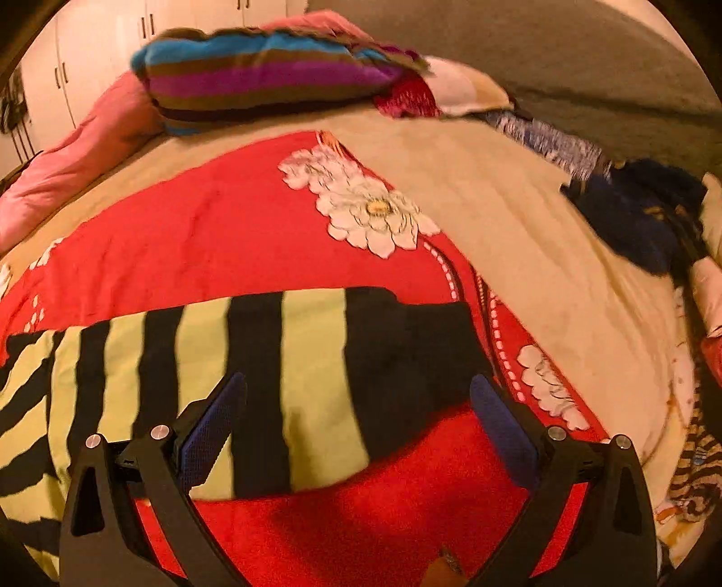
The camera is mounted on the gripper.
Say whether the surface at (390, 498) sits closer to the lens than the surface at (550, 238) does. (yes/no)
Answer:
yes
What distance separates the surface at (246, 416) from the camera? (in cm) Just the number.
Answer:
14.3
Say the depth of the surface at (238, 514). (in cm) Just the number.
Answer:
11.2
